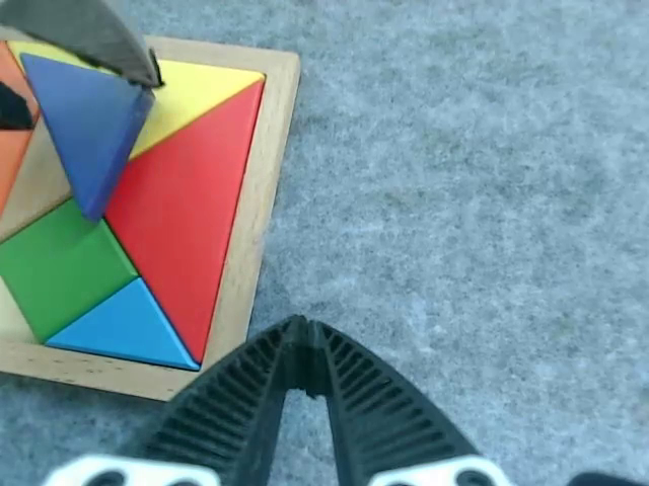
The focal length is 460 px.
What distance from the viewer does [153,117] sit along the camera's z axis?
152mm

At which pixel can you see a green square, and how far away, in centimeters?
(56,264), 14.0 centimeters

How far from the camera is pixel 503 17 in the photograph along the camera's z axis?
169mm

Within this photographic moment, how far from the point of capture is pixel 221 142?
0.491ft

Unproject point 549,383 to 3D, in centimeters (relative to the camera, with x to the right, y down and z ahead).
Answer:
(6.3, 4.2, 13.7)

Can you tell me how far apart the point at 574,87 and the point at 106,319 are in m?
0.172

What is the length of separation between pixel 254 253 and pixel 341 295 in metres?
0.030

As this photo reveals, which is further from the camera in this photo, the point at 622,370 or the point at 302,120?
the point at 302,120

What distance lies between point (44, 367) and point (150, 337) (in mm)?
32

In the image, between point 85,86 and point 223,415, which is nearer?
point 223,415

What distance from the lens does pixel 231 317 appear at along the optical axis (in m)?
0.137

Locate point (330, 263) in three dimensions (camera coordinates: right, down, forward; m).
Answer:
(-0.002, 0.007, 0.147)

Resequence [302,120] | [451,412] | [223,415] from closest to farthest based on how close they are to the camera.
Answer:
1. [223,415]
2. [451,412]
3. [302,120]

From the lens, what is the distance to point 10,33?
163 mm

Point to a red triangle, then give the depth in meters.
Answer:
(188,203), 0.145 meters

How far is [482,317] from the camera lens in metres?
0.142

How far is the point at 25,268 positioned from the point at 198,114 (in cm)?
7.1

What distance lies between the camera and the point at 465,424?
135mm

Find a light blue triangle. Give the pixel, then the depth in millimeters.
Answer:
[127,325], 135 millimeters

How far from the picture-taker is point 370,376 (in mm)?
97
